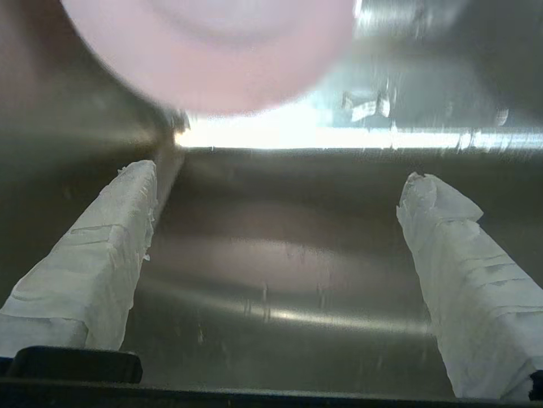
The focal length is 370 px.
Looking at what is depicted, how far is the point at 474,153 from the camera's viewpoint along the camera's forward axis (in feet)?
0.758

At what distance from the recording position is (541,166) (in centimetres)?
22.5

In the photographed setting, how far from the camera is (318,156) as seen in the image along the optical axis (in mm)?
256

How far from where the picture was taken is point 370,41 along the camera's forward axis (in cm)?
20.9

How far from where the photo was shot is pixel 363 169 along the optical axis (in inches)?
9.62
